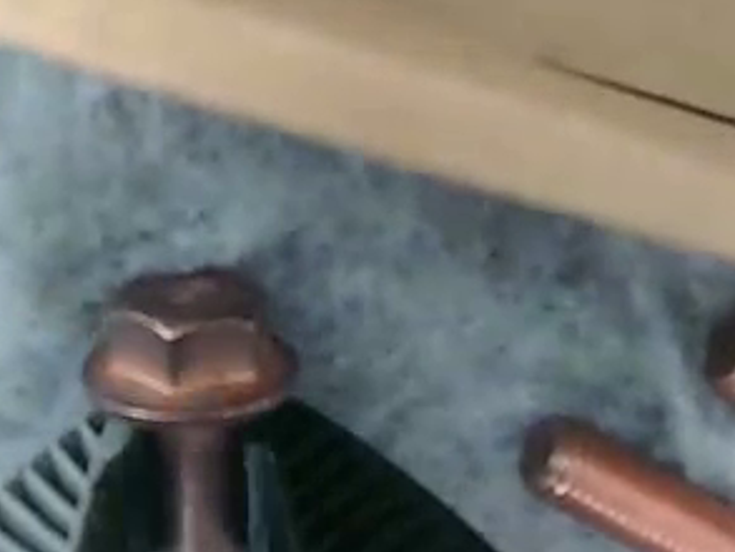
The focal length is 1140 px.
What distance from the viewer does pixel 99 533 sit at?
104 mm

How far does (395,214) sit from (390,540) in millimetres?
34

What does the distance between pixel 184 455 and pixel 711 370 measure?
5.9cm

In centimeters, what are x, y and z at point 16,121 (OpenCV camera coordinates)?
(-3.4, -1.5, 10.9)

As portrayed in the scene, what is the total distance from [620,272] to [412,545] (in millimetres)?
41

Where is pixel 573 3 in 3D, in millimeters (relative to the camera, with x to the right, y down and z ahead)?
(20, -27, 116)

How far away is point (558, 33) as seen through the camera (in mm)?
117

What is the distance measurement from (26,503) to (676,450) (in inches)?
2.94

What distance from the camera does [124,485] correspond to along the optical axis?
111mm

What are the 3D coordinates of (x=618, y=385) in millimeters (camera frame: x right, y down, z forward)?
(28, 12, 132)

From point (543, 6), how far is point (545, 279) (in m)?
0.029

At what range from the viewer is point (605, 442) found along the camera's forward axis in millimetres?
129

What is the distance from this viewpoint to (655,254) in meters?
0.127

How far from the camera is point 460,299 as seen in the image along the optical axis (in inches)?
4.92

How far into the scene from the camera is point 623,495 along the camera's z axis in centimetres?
12.8

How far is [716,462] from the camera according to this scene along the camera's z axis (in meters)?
0.138

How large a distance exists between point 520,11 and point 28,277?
0.057m

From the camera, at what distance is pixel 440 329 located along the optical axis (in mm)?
126
